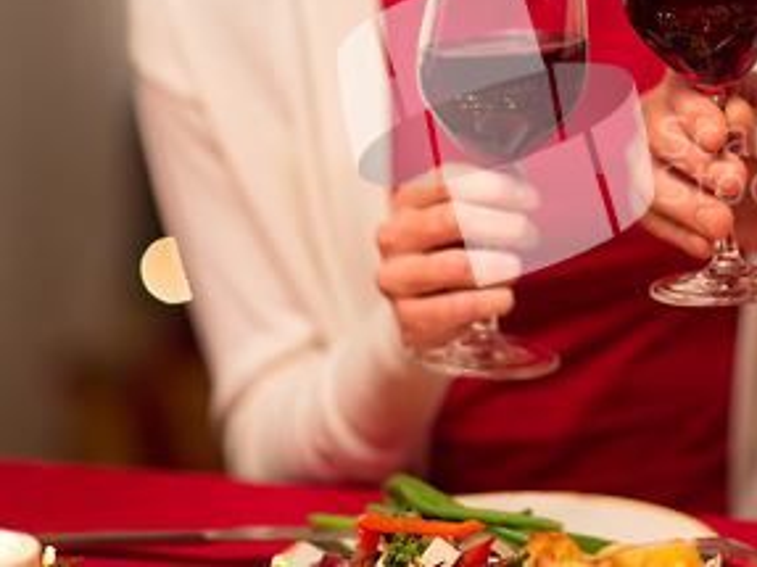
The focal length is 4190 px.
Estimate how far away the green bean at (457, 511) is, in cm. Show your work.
Edge pixels: (387, 479), (558, 529)
Actual span ≈ 8.3 cm
Span in the image = √((558 - 387)² + (529 - 479)²) = 178 px
Depth = focal length × actual span / span in the image = 4190 × 8.3 / 178 = 195.4 cm
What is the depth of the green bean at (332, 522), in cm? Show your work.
Edge pixels: (306, 517), (357, 522)
Actual span ≈ 2.4 cm
Span in the image = √((357 - 306)² + (522 - 517)²) = 51 px
Depth = focal length × actual span / span in the image = 4190 × 2.4 / 51 = 197.2 cm
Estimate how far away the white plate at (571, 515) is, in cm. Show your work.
Edge pixels: (471, 494), (696, 538)
Actual span ≈ 10.8 cm
Span in the image = √((696 - 471)² + (538 - 494)²) = 229 px
Depth = focal length × actual span / span in the image = 4190 × 10.8 / 229 = 197.6 cm
